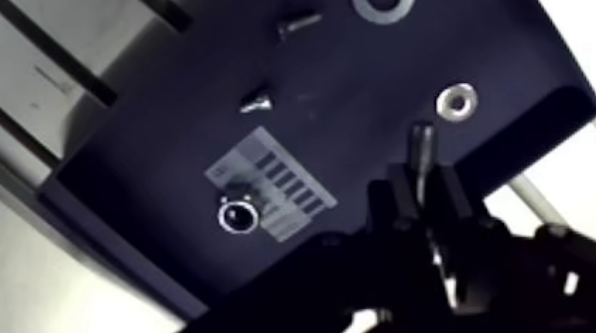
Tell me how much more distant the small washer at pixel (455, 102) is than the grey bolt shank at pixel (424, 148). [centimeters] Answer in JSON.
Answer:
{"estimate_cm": 4.8}
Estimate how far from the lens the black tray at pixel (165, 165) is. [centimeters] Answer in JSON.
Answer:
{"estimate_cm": 23.6}
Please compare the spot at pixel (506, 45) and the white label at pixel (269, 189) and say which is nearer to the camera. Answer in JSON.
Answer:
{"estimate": "spot at pixel (506, 45)"}
